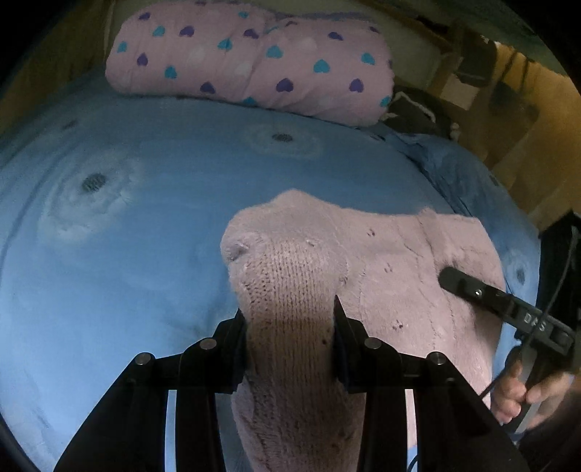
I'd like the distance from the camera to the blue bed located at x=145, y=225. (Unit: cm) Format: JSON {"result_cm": 19.8}
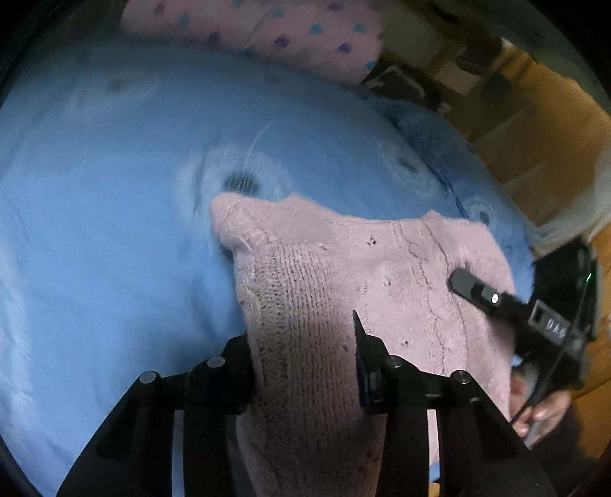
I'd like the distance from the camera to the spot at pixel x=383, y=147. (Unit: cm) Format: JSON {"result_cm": 45.2}
